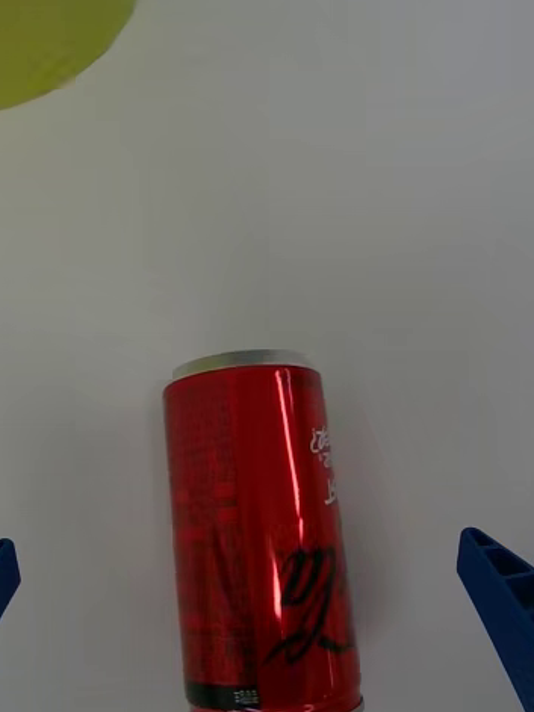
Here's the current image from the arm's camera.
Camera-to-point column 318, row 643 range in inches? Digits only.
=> 6.2
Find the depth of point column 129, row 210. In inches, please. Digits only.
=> 9.6
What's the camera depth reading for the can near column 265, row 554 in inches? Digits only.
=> 6.4
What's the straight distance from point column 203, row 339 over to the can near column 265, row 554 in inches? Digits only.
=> 3.7
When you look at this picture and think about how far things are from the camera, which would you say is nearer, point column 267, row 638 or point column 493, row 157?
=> point column 267, row 638
